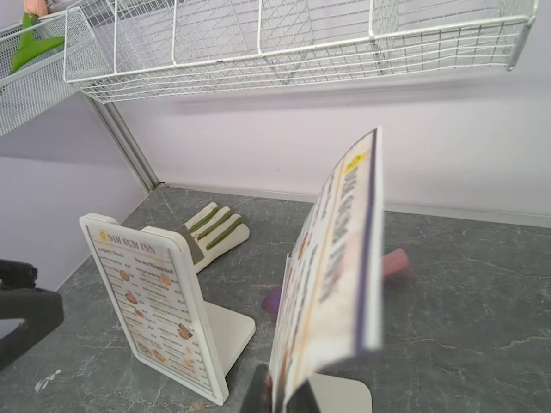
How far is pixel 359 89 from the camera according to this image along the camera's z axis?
44.3 cm

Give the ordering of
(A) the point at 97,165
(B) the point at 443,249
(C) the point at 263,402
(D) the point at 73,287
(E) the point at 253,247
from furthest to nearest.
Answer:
1. (A) the point at 97,165
2. (D) the point at 73,287
3. (E) the point at 253,247
4. (B) the point at 443,249
5. (C) the point at 263,402

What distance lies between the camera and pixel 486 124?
1.317ft

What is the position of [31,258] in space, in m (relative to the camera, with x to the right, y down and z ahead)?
(-0.481, 0.096, 0.611)

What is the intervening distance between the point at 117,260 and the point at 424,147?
0.430 metres

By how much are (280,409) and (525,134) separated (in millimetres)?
463

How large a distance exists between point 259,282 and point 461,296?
281mm

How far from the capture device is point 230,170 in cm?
66.5

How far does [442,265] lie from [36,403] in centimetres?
60.7

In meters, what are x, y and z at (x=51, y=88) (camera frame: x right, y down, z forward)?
(-0.355, -0.174, 0.491)

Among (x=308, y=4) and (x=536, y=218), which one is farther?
(x=536, y=218)

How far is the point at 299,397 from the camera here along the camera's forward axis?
76mm

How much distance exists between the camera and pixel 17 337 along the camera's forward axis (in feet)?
0.405

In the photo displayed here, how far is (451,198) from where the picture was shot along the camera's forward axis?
0.481 meters

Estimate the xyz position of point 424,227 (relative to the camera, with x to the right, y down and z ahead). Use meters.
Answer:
(0.237, 0.030, 0.493)

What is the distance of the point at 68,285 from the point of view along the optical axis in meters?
0.614

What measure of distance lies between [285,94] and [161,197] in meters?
0.424

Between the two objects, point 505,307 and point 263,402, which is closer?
point 263,402

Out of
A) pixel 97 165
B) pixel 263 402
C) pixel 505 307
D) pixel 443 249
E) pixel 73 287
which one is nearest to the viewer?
pixel 263 402

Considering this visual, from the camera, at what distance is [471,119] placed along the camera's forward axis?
405mm

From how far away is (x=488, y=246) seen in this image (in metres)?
0.439

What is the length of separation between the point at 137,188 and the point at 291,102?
509mm

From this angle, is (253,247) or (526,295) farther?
(253,247)
